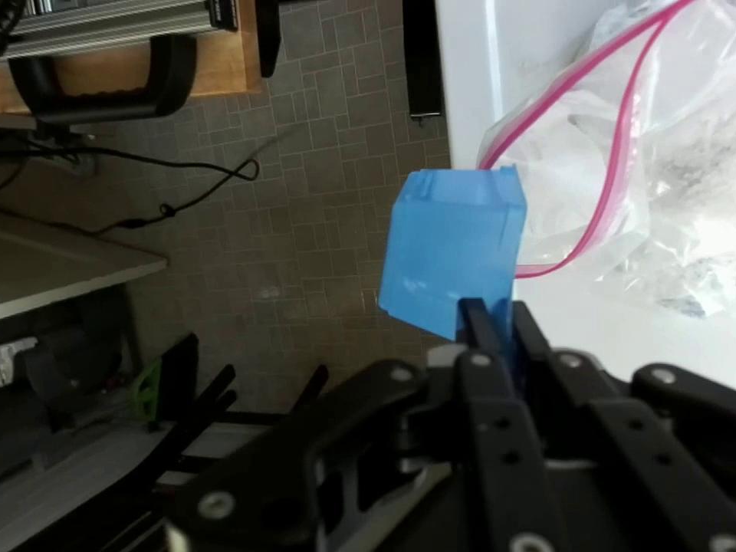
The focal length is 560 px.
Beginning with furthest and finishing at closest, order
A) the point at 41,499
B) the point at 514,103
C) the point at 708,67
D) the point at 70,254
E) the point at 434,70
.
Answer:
the point at 70,254 > the point at 41,499 > the point at 434,70 > the point at 514,103 > the point at 708,67

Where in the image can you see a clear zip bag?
(724,177)

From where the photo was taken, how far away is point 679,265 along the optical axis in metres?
0.34

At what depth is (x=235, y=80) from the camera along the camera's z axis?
575mm

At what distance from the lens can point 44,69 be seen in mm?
635

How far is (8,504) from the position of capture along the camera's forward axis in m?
1.39

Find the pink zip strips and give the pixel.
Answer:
[613, 181]

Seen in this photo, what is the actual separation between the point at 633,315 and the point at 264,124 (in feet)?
4.10

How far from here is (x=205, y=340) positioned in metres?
1.73

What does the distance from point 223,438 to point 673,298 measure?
1390 millimetres

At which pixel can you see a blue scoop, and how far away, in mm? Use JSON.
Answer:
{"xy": [457, 237], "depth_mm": 165}

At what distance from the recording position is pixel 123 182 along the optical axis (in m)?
1.70

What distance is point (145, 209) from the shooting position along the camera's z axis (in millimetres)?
1694

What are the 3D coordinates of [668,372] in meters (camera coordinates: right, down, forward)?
(0.065, 0.021, 0.119)

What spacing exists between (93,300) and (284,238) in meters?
0.63

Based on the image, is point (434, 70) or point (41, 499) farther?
point (41, 499)

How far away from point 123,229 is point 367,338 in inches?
32.88

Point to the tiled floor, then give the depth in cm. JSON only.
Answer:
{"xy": [321, 169], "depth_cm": 144.9}

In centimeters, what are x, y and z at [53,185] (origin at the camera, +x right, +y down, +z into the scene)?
(-99.1, -28.7, 181.2)

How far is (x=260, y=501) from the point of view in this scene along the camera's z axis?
0.280 ft

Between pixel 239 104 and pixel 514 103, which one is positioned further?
pixel 239 104
